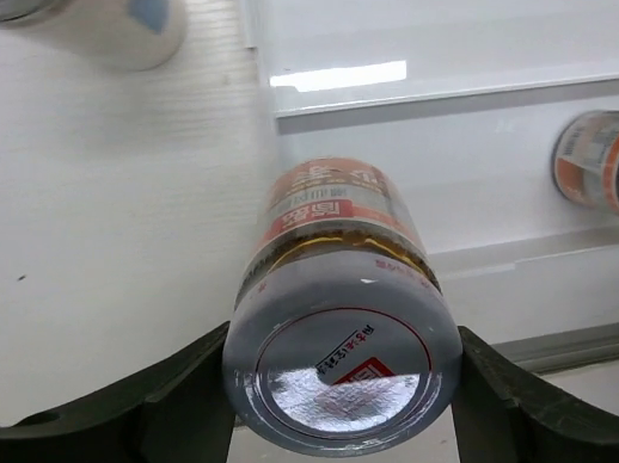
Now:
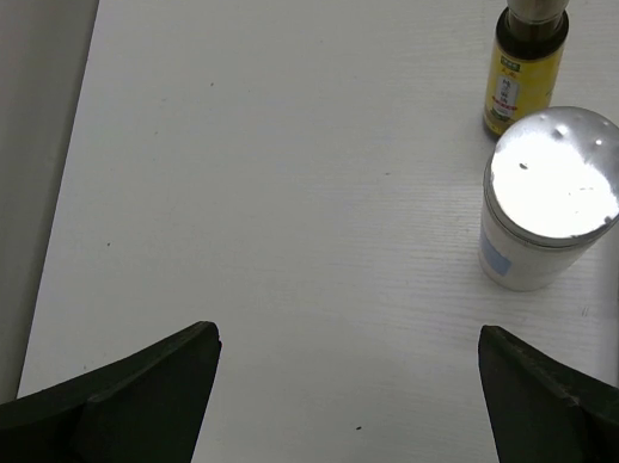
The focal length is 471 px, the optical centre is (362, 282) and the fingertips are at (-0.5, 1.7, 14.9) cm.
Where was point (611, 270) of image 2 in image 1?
[241, 20]
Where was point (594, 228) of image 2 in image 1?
out of view
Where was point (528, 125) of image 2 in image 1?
out of view
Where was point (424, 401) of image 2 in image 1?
[83, 227]
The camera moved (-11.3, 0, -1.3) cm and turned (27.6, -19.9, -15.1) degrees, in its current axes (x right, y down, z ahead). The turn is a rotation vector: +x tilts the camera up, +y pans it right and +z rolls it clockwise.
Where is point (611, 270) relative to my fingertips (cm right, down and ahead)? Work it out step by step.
Same point in image 1: (241, 20)
Lens distortion: small
With the camera's turn undone = (241, 20) rotated by (-27.6, 19.9, 15.1) degrees = (448, 272)
Disparity in x = 448 - 611 = -163 px
Pixels from centre = 448 - 362 = 86 px
Depth = (focal length * move right - pixels from centre * move ahead) / disparity = (471 * (-11.3) - 86 * (-1.3)) / (-163) = (-5322.3 - (-111.8)) / (-163) = -5210.5 / (-163) = 32.0 cm
Right of the camera: about 17.1 cm
Down from the camera: about -0.8 cm
From the fingertips = (right, down, depth) - fingertips = (17.1, -0.8, 32.0) - (-0.5, 1.7, 14.9) = (17.6, -2.5, 17.1) cm
Would the fingertips close on that exact spot? no
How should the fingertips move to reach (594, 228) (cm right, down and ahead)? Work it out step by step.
Same point in image 1: out of view, so can't triangulate
Estimated depth: about 18.2 cm
Right of the camera = (x - centre x) * depth / focal length = (594 - 362) * 18.2 / 471 = 9.0 cm
Down from the camera = (y - centre y) * depth / focal length = (228 - 282) * 18.2 / 471 = -2.1 cm
From the fingertips = (right, down, depth) - fingertips = (9.0, -2.1, 18.2) - (-0.5, 1.7, 14.9) = (9.5, -3.8, 3.3) cm
Would the fingertips close on that exact spot? no
